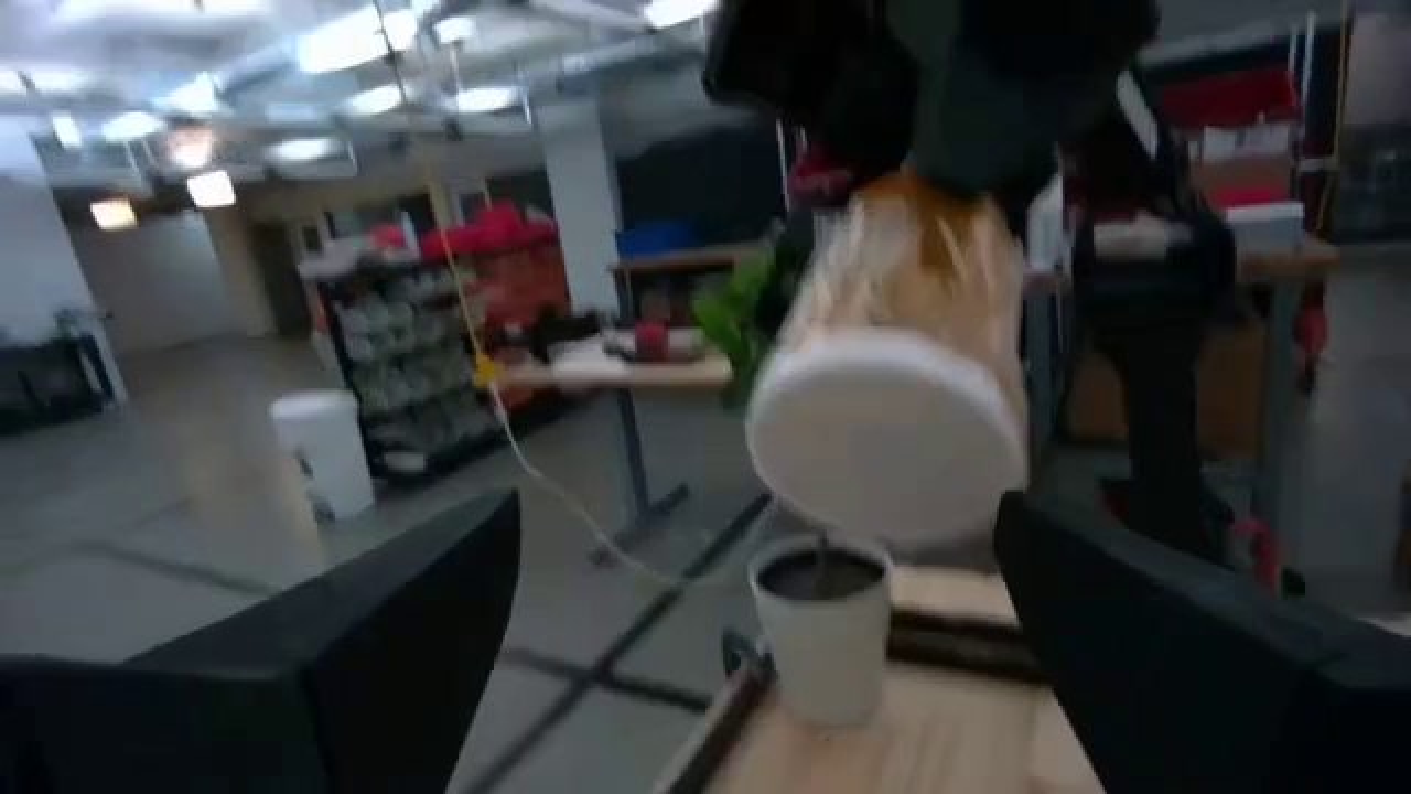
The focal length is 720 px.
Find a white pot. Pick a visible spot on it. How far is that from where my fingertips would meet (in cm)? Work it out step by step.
Where the fingertips would meet: at (776, 528), depth: about 11.0 cm
White pot: at (825, 636), depth: about 62.6 cm
Ahead = object depth - fingertip depth = 62.6 - 11.0 = 51.6 cm
Right of the fingertips: about 9.1 cm
Down from the fingertips: about 18.5 cm
Total distance = sqrt(ahead^2 + right^2 + down^2) = sqrt(51.6^2 + 9.1^2 + 18.5^2) = 55.6 cm
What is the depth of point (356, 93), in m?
5.35
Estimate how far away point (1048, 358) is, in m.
2.37
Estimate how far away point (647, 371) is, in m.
2.63
